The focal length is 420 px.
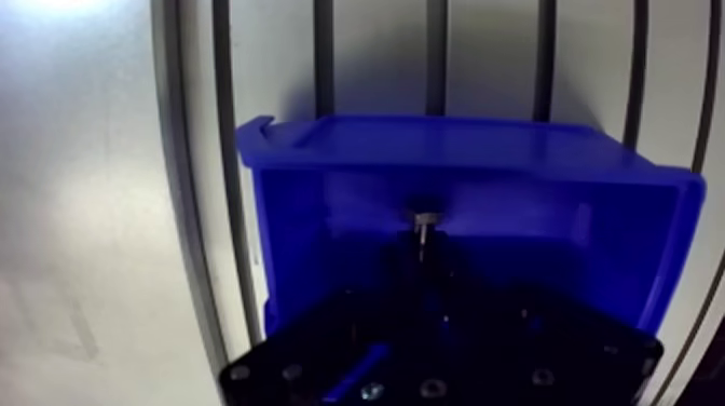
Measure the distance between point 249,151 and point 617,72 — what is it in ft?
0.543

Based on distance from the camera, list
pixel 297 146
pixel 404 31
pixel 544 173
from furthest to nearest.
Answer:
pixel 404 31 → pixel 297 146 → pixel 544 173

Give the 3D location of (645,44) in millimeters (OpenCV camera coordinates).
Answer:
(142, -77, 148)

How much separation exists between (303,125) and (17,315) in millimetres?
336

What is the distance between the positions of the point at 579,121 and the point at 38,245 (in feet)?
1.138

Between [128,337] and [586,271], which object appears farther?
[128,337]

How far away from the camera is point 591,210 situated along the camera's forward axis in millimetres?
178

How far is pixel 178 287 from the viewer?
0.227 meters

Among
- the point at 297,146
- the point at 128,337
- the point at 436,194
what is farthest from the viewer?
the point at 128,337

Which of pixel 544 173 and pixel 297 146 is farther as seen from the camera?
pixel 297 146

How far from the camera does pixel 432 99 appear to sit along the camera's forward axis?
179 millimetres

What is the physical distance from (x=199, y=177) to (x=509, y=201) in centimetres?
15.8

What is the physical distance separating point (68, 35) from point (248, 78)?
0.113 m

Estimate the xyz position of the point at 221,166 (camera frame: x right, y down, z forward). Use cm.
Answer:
(-6.4, -2.1, 20.5)

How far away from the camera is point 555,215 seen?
18.5 cm

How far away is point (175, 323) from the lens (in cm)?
24.0

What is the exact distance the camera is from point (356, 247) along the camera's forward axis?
0.680 feet

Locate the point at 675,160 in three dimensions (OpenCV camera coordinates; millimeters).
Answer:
(171, -24, 164)

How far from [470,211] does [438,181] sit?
2.2 cm

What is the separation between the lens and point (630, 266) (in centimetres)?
13.9

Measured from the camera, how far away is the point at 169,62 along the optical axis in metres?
0.181

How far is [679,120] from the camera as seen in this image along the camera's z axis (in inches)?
6.15
